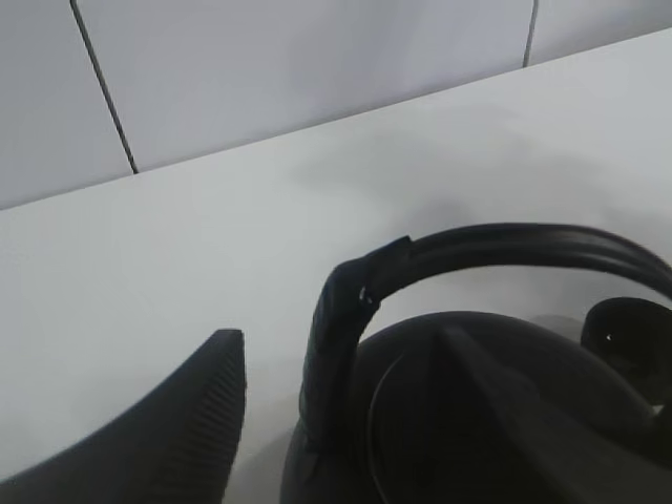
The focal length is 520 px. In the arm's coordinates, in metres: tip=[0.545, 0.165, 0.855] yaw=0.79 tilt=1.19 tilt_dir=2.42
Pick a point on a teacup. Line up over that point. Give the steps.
Teacup: at (635, 331)
Spot straight below the gripper: (355, 462)
Error right in the image ≈ 0.135 m
Error up in the image ≈ 0.086 m
Image right, in the arm's axes = (cos(yaw), sin(yaw)) = (cos(0.79), sin(0.79)) = (0.704, 0.710)
Image up, in the arm's axes = (-sin(yaw), cos(yaw)) = (-0.710, 0.704)
Move = error right · image right + error up · image up = 0.135 · (0.704, 0.710) + 0.086 · (-0.710, 0.704) = (0.034, 0.156) m
New position = tip + move = (0.545, 0.165) + (0.034, 0.156) = (0.579, 0.321) m
Distance to move = √(0.034² + 0.156²) = 0.160 m
Lined up before moving (within 0.02 m)? 0.160 ≥ 0.02, so no
